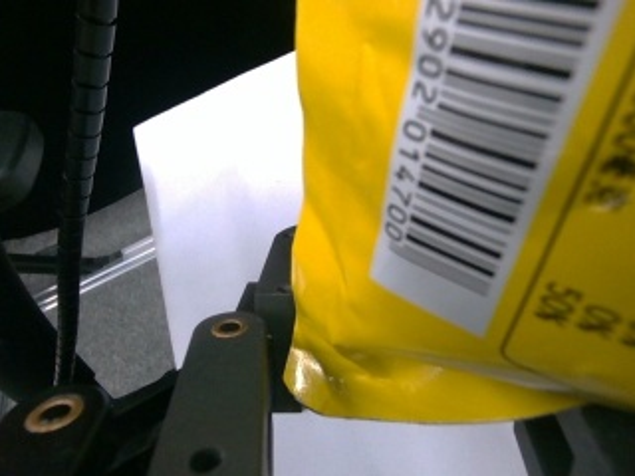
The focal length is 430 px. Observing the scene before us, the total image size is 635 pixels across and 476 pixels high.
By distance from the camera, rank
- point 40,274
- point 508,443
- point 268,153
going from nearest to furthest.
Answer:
point 508,443, point 268,153, point 40,274

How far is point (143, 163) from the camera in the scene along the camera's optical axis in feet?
1.096

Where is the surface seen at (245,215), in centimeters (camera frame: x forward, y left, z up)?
(26.6, 4.4, 1.4)

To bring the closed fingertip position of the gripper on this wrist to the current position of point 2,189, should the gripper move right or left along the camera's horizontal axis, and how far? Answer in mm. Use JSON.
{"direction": "left", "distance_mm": 160}

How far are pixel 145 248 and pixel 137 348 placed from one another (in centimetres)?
29.7

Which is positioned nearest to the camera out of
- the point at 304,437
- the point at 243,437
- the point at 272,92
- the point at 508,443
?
the point at 243,437

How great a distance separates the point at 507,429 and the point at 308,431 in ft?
0.256

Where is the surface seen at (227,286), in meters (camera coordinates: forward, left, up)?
(0.238, 0.049, -0.026)

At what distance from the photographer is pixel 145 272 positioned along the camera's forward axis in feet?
4.085

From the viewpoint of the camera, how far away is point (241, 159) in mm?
299

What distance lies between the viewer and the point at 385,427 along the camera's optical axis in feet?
0.555

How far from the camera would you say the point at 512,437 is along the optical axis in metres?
0.154

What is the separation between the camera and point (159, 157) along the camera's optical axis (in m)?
0.333

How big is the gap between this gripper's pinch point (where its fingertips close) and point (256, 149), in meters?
0.209

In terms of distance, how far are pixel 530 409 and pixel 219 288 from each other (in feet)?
0.646

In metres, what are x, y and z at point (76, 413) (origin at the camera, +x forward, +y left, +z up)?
(0.063, 0.034, -0.025)

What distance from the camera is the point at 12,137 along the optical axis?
0.223m

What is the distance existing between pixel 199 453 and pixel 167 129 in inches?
13.17

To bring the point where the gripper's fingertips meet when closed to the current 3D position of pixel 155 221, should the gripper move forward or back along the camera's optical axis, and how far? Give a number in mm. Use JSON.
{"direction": "forward", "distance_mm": 178}

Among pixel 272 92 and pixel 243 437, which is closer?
pixel 243 437

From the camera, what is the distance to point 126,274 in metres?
1.266

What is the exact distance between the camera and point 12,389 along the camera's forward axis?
0.313 m

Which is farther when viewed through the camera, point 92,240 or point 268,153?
point 92,240

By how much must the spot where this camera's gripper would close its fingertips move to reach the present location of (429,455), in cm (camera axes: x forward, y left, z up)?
(4.7, -2.7, -7.5)

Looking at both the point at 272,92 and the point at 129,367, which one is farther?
the point at 129,367

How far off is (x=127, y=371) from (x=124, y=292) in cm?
24.2

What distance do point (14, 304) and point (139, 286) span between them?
3.254ft
